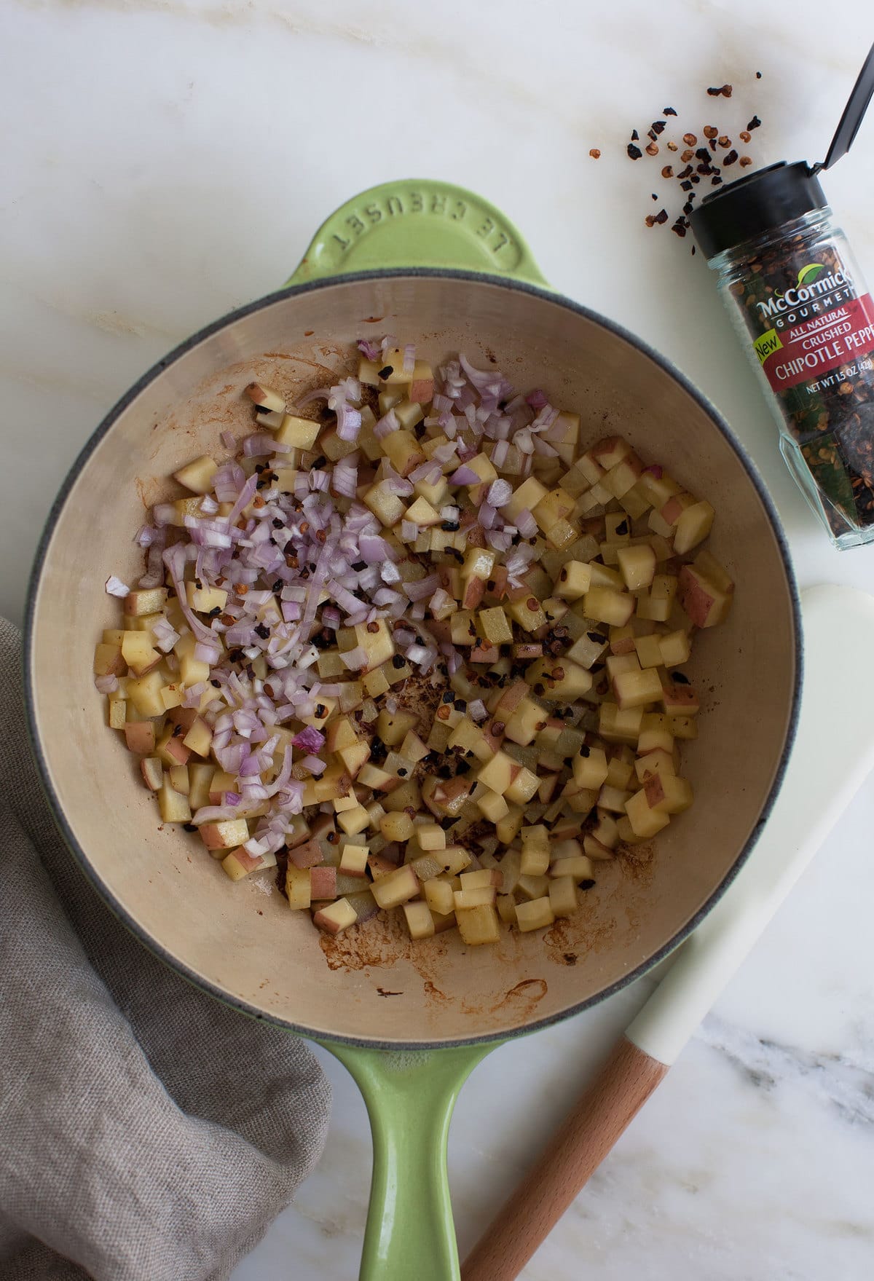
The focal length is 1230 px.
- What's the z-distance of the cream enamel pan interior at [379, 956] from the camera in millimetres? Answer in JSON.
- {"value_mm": 417}
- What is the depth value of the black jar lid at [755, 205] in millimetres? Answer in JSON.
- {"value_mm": 391}
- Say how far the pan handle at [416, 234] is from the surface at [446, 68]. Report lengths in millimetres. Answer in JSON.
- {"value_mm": 99}
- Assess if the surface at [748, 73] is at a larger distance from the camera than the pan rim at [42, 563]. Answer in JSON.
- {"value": true}
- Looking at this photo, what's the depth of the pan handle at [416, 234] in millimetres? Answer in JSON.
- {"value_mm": 367}
